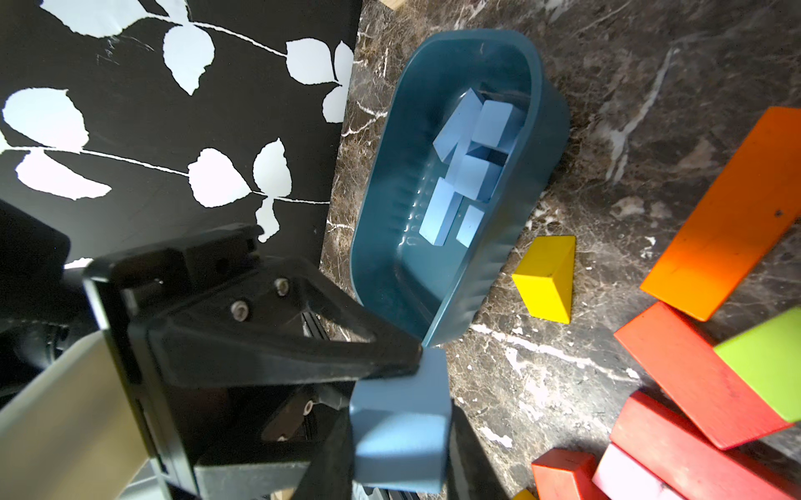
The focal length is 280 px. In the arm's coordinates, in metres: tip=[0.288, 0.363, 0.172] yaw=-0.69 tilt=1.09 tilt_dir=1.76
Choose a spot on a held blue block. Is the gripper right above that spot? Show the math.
Held blue block: pixel (399, 423)
Where the gripper would land: (596, 362)
Gap right in the picture ≈ 0.012 m (measured in the arm's xy plane; from this camera angle, the point appears left of the landing spot)
Gap up in the picture ≈ 0.004 m
Picture right, in the arm's axes = (cos(yaw), sin(yaw)) = (cos(-0.69), sin(-0.69)) = (0.771, -0.637)
Picture up, in the arm's axes = (-sin(yaw), cos(yaw)) = (0.637, 0.771)
Move = gap right × picture right + gap up × picture up = 0.012 × (0.771, -0.637) + 0.004 × (0.637, 0.771) = (0.012, -0.005) m
Target = tip + move = (0.288, 0.363) + (0.012, -0.005) = (0.300, 0.358) m
Length of the move = √(0.012² + (-0.005)²) = 0.013 m
Lined up (within 0.02 m)? 0.013 < 0.02, so yes
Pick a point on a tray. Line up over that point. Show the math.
Tray: pixel (489, 269)
Where the gripper would land: (596, 362)
Gap right in the picture ≈ -0.057 m
Gap up in the picture ≈ 0.059 m
Picture right, in the arm's axes = (cos(yaw), sin(yaw)) = (cos(-0.69), sin(-0.69)) = (0.771, -0.637)
Picture up, in the arm's axes = (-sin(yaw), cos(yaw)) = (0.637, 0.771)
Move = gap right × picture right + gap up × picture up = -0.057 × (0.771, -0.637) + 0.059 × (0.637, 0.771) = (-0.006, 0.082) m
Target = tip + move = (0.288, 0.363) + (-0.006, 0.082) = (0.282, 0.445) m
Length of the move = √((-0.006)² + 0.082²) = 0.082 m
Lined up to begin with (within 0.02 m)? 0.082 ≥ 0.02, so no
